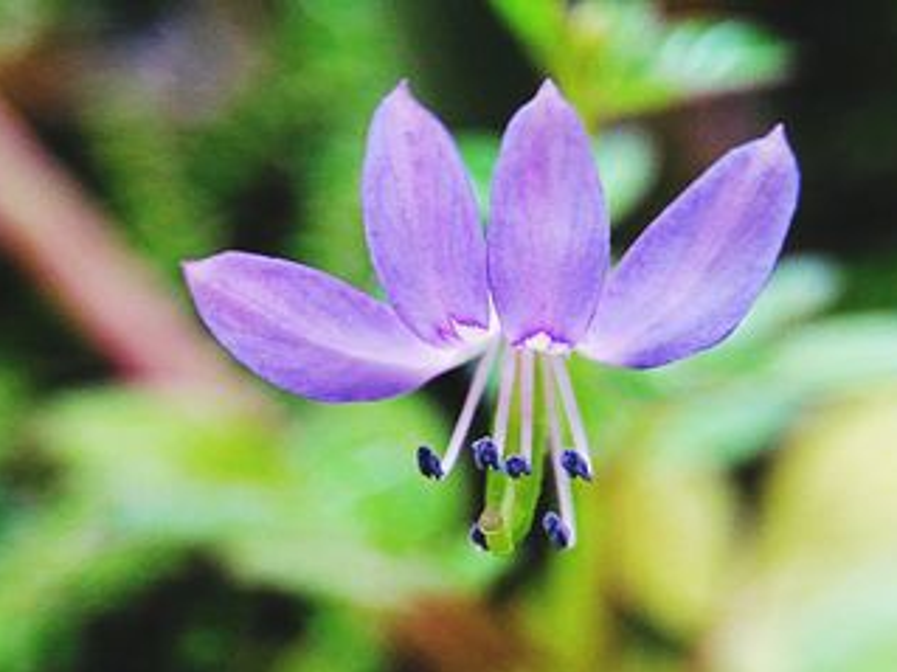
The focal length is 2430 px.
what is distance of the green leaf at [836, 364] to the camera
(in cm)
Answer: 10.5
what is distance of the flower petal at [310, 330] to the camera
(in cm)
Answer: 8.3
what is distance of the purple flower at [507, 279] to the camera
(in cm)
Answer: 8.2
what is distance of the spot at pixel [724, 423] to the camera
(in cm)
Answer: 11.6
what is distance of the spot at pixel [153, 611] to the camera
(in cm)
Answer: 12.4
